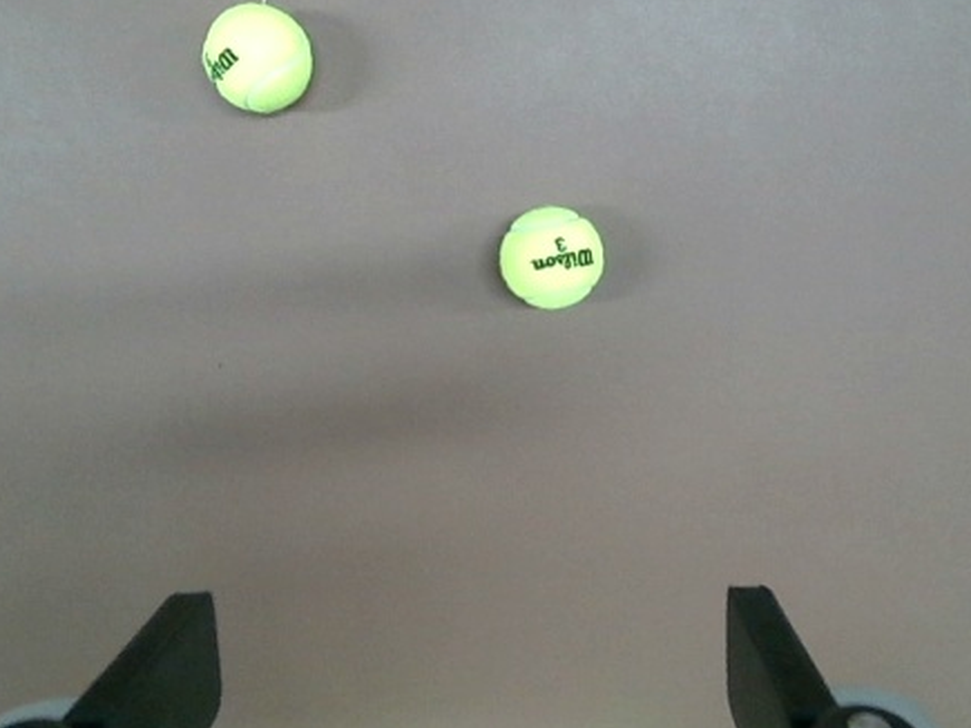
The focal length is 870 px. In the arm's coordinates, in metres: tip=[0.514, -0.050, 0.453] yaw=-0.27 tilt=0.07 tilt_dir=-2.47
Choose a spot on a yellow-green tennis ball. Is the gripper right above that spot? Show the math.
Yellow-green tennis ball: pixel (552, 251)
Going straight down, the gripper lands at: (533, 275)
Error right in the picture: about 0.012 m
Error up in the picture: about 0.016 m
Picture right, in the arm's axes = (cos(yaw), sin(yaw)) = (cos(-0.27), sin(-0.27)) = (0.964, -0.267)
Picture up, in the arm's axes = (-sin(yaw), cos(yaw)) = (0.267, 0.964)
Move = error right * picture right + error up * picture up = 0.012 * (0.964, -0.267) + 0.016 * (0.267, 0.964) = (0.016, 0.012) m
Goal = tip + move = (0.514, -0.050) + (0.016, 0.012) = (0.530, -0.038) m
Length of the move = sqrt(0.016^2 + 0.012^2) = 0.02000 m
Lined up (within 0.02 m)? 0.02000 >= 0.02, so no
